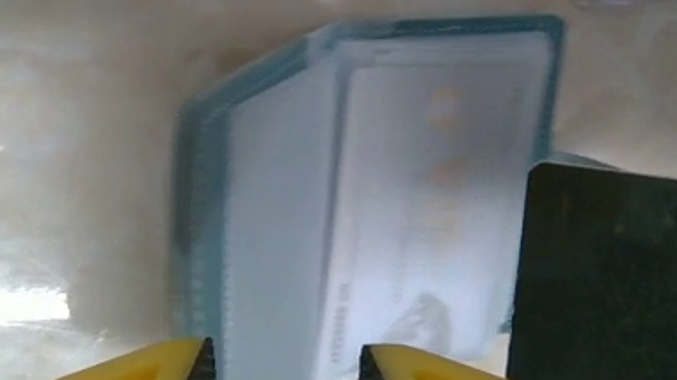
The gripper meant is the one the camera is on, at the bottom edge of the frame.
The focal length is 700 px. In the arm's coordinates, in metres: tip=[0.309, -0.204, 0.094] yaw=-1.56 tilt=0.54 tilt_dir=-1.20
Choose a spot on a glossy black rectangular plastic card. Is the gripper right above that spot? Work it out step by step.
Glossy black rectangular plastic card: at (669, 309)
Going straight down, the gripper lands at: (121, 187)
Error right in the image ≈ 0.064 m
Error up in the image ≈ -0.002 m
Image right, in the arm's axes = (cos(yaw), sin(yaw)) = (cos(-1.56), sin(-1.56)) = (0.011, -1.000)
Image up, in the arm's axes = (-sin(yaw), cos(yaw)) = (1.000, 0.011)
Move = error right × image right + error up × image up = 0.064 × (0.011, -1.000) + (-0.002) × (1.000, 0.011) = (-0.001, -0.064) m
New position = tip + move = (0.309, -0.204) + (-0.001, -0.064) = (0.308, -0.268) m
Length of the move = √((-0.001)² + (-0.064)²) = 0.064 m
Lined up (within 0.02 m)? 0.064 ≥ 0.02, so no
